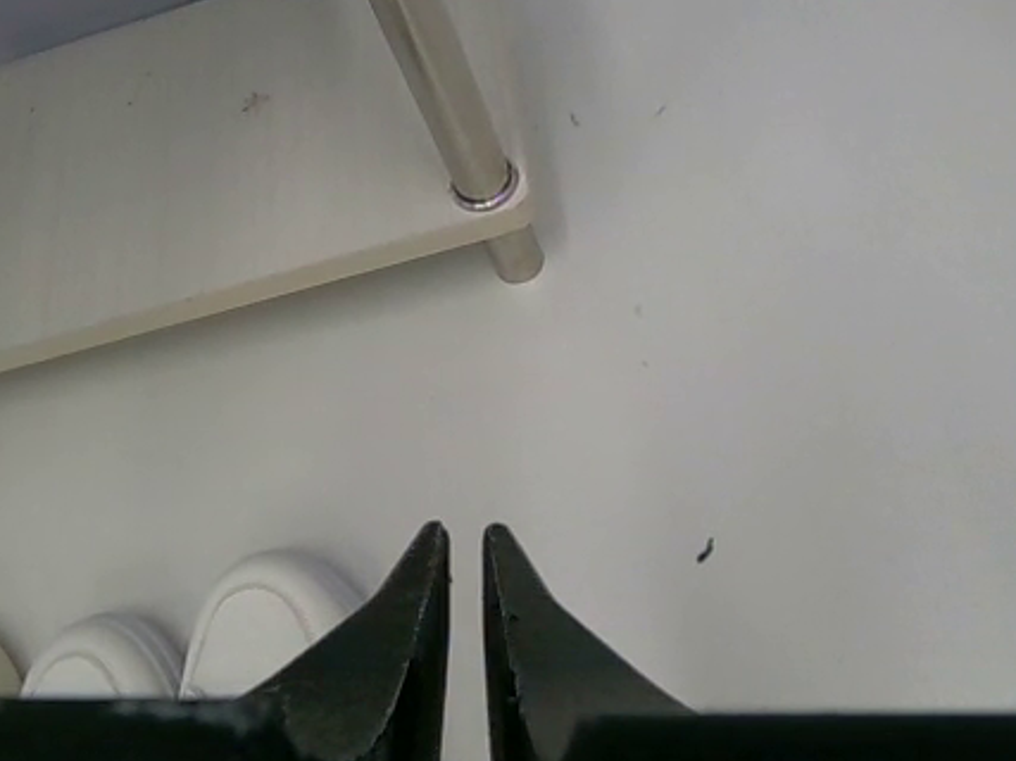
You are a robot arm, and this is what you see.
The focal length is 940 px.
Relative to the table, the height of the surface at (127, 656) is 3.7 cm.
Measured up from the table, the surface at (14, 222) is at 6.3 cm.
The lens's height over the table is 38.1 cm.
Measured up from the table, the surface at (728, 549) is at 0.0 cm.
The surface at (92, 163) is 6.2 cm above the table.
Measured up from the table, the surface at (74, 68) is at 6.1 cm.
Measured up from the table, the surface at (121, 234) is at 6.3 cm.
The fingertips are 24.3 cm off the table.
